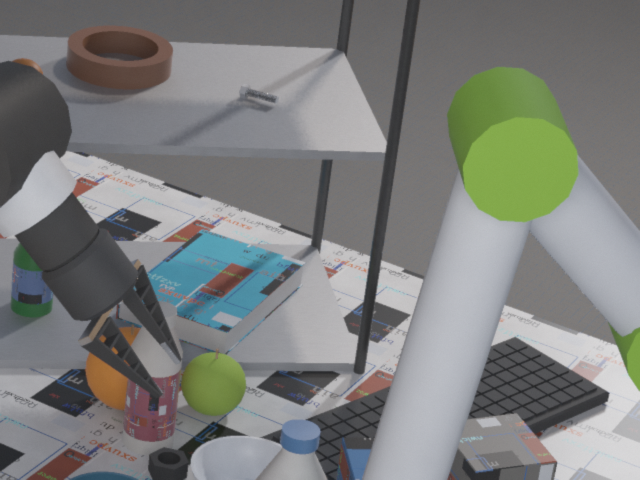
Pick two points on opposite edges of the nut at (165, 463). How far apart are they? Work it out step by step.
Real size ≈ 3.6 cm
Edges: (148, 463), (188, 463)
Size in the image = 188 - 148 = 40 px
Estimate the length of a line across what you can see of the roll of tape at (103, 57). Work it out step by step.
Real size ≈ 10.4 cm
Edges: (66, 57), (172, 57)
Size in the image = 172 - 66 = 106 px
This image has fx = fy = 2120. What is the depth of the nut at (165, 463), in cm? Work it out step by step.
Depth = focal length * real size / size in the image = 2120 * 3.6 / 40 = 190.8 cm
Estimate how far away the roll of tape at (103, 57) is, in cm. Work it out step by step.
Depth = focal length * real size / size in the image = 2120 * 10.4 / 106 = 208.0 cm
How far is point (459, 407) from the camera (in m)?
1.374
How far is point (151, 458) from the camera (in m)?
1.913
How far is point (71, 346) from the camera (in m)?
2.085
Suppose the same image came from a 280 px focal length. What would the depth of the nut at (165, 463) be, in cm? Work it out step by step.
Depth = focal length * real size / size in the image = 280 * 3.6 / 40 = 25.2 cm
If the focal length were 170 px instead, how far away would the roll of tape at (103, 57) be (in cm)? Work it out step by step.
Depth = focal length * real size / size in the image = 170 * 10.4 / 106 = 16.7 cm
